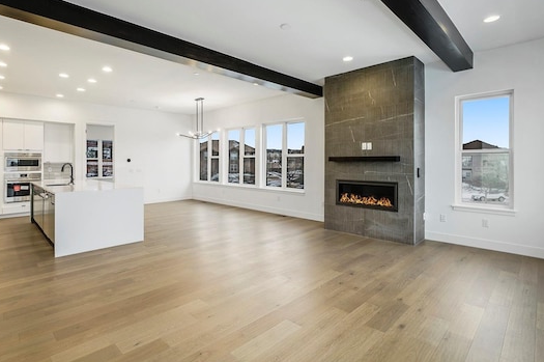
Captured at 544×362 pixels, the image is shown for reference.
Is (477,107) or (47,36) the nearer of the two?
(47,36)

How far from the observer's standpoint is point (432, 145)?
5.02m

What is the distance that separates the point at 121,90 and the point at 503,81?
23.1ft

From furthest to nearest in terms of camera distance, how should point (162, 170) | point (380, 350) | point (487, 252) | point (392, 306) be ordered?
point (162, 170)
point (487, 252)
point (392, 306)
point (380, 350)

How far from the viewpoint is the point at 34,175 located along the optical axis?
6.62 m

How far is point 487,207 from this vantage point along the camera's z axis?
15.2 feet

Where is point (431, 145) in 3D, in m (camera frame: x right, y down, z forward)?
(2.63, -0.60, 5.02)

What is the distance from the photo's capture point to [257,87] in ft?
20.9

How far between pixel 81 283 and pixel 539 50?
644 cm

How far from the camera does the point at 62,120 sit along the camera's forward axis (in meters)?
7.01

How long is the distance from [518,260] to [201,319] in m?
4.20

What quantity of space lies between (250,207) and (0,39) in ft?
19.7

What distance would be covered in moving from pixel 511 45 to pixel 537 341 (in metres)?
3.95

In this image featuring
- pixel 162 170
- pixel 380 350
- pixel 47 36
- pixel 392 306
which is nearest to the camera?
pixel 380 350

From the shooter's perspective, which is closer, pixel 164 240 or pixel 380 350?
pixel 380 350

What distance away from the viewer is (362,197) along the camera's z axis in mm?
5486

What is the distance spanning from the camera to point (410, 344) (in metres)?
2.20

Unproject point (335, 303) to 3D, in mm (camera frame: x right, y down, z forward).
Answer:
(570, 1122, 2774)

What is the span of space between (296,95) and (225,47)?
10.3 feet

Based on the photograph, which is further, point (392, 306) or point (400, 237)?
point (400, 237)

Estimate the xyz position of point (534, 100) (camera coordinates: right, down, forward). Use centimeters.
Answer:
(356, -111, 421)

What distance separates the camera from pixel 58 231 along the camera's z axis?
378 centimetres

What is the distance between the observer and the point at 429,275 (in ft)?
11.6
